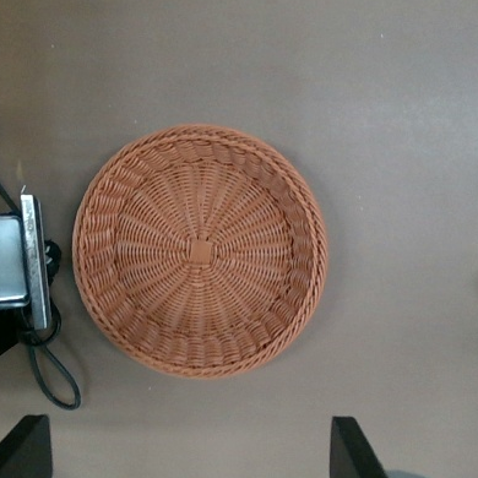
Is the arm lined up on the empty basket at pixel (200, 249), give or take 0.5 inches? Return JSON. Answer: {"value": false}
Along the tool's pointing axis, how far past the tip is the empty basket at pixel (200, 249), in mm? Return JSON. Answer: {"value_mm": 418}
